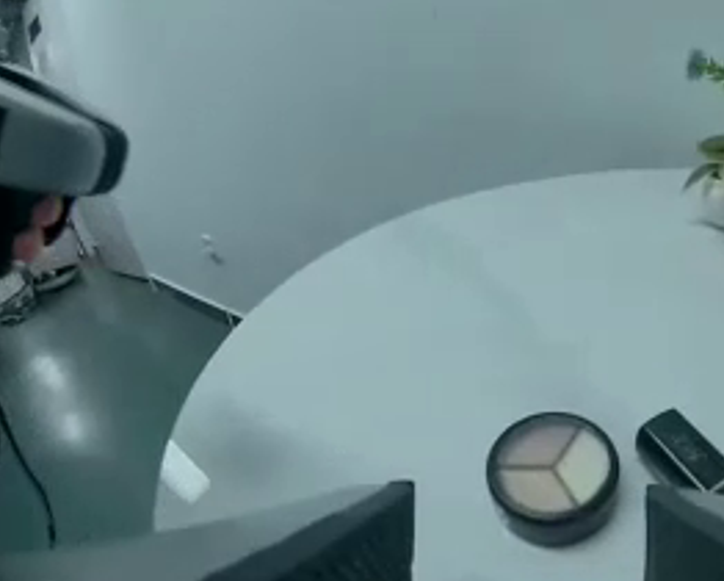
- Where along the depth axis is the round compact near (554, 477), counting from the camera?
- roughly 13.0 centimetres
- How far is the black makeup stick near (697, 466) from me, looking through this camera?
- roughly 10.3 centimetres
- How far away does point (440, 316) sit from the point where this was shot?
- roughly 27.1 centimetres
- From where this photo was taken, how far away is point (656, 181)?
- roughly 37.6 centimetres
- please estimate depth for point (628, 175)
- roughly 40.5 centimetres
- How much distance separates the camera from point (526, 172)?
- roughly 60.7 centimetres
